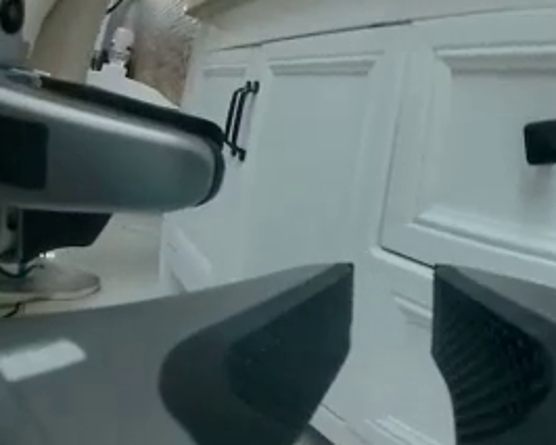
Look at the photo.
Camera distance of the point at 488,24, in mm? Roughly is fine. 170 mm
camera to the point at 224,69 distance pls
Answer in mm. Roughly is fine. 561 mm
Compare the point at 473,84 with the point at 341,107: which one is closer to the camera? The point at 473,84
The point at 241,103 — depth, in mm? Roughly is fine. 481 mm
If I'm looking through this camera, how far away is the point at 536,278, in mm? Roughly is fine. 176 mm
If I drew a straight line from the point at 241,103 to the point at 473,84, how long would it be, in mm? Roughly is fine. 365 mm
